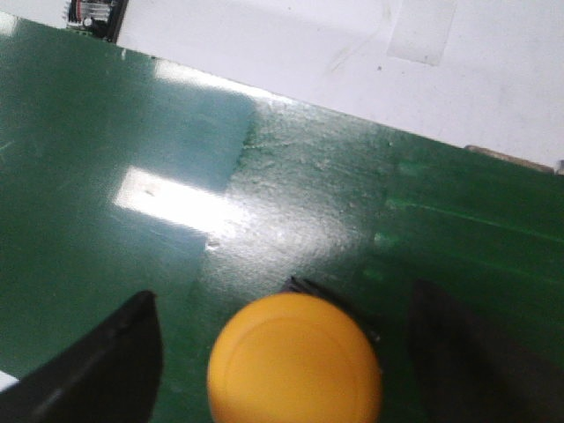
Question: How far apart are the point at x=235, y=99 and the point at x=414, y=184 in real space, point to point, in inches? Tell me briefly.
Answer: 3.2 inches

Question: the point at x=104, y=57 further than 4.1 inches from cam
Write 1 for yes and 0 for no.
Answer: 1

Question: Let me know the depth of the point at x=235, y=99. Use inches. Tell me briefly.
Answer: 7.3 inches.

Question: How far does the point at x=529, y=146 lie from the point of view of this shot, in inches? Tell me briefly.
Answer: 9.3 inches or so.

